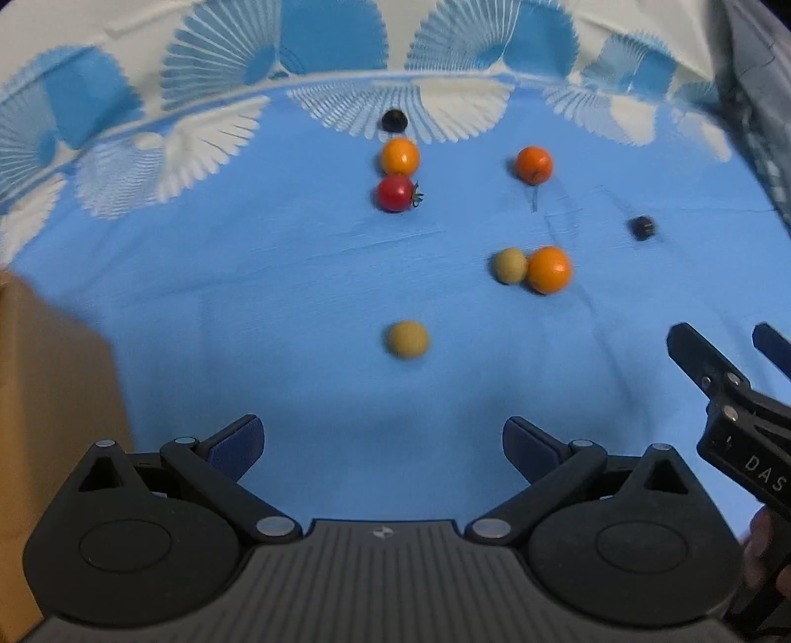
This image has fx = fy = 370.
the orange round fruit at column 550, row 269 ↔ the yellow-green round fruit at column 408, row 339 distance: 12.7 cm
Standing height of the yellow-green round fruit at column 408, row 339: 1.5 cm
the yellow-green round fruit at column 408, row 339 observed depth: 24.3 cm
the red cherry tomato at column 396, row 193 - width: 3.2 cm
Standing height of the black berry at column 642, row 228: 1.5 cm
